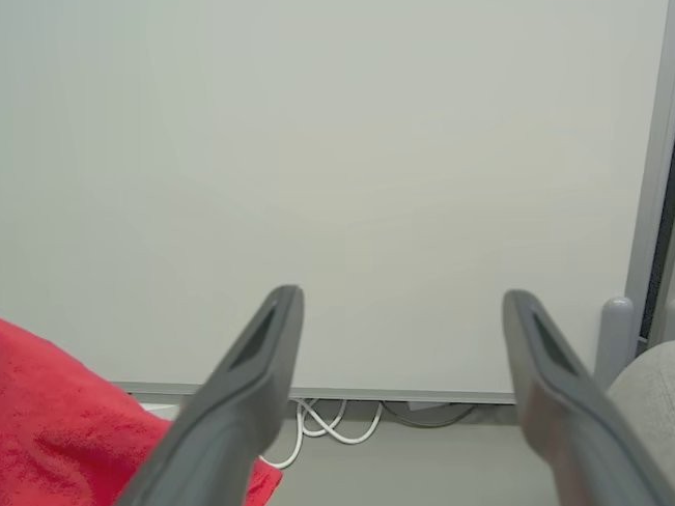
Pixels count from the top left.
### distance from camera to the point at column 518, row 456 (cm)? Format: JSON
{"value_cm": 71}

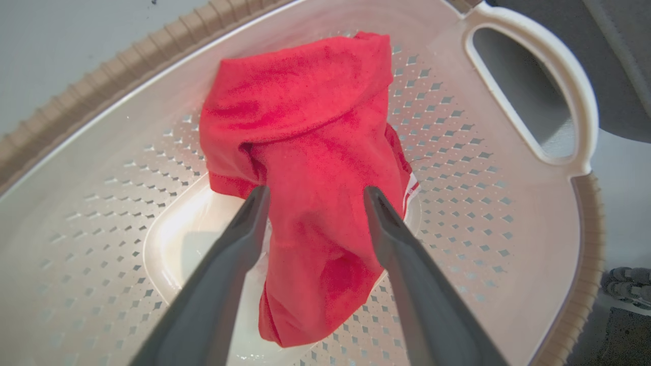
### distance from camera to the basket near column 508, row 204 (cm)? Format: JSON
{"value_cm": 18}

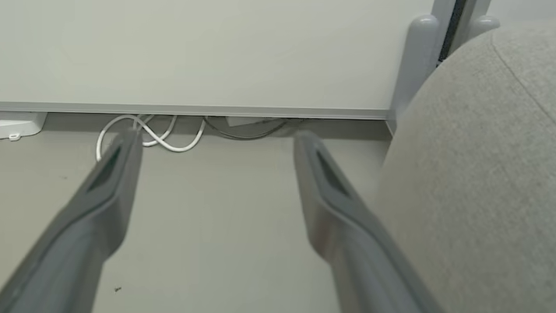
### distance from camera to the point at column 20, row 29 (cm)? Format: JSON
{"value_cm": 55}

